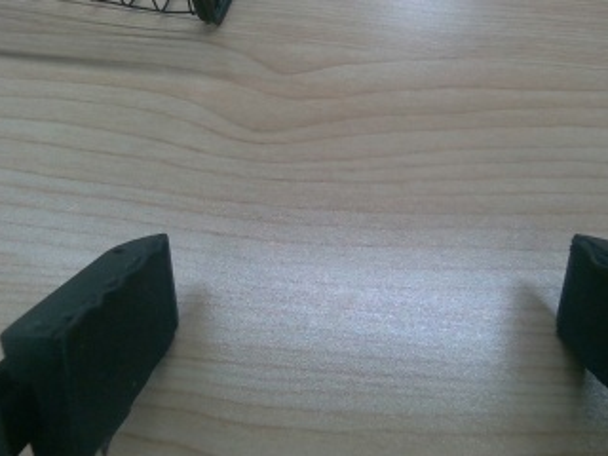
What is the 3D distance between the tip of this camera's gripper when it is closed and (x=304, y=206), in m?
0.020

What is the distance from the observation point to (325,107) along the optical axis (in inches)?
5.17

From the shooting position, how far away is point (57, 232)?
11.8cm

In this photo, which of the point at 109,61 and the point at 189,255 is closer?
the point at 189,255

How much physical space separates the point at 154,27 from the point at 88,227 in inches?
3.15

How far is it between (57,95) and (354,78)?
0.321ft

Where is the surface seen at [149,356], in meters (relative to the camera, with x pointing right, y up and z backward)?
(-0.029, -0.024, -0.078)

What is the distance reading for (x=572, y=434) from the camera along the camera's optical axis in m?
0.087

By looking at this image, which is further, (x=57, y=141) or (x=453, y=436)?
(x=57, y=141)

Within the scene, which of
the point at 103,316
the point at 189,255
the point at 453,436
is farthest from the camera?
the point at 189,255

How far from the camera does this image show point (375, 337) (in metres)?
0.099

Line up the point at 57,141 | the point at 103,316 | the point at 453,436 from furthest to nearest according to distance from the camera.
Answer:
the point at 57,141 → the point at 453,436 → the point at 103,316

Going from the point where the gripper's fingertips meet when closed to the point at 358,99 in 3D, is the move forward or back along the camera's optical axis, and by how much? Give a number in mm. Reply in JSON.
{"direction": "forward", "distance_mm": 20}

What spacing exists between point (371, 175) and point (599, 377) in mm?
72

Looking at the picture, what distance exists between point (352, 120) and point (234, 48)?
2.03 inches

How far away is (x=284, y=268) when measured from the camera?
108 mm

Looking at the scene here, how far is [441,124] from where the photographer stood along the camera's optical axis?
0.126m

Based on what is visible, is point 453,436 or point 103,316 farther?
point 453,436

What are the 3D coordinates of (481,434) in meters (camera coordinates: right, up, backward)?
(0.039, -0.045, -0.088)

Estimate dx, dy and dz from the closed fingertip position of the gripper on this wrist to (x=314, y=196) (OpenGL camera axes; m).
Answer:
(-0.013, 0.015, -0.006)

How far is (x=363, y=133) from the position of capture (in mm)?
126

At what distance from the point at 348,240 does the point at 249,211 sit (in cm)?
2.9

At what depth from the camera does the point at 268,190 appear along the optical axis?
0.390 feet

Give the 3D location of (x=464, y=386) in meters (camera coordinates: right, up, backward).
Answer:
(0.037, -0.037, -0.093)

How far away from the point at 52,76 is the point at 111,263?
104 mm

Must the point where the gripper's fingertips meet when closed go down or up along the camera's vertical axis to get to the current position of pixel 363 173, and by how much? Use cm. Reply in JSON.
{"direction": "up", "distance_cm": 2.2}

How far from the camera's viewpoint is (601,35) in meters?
0.139
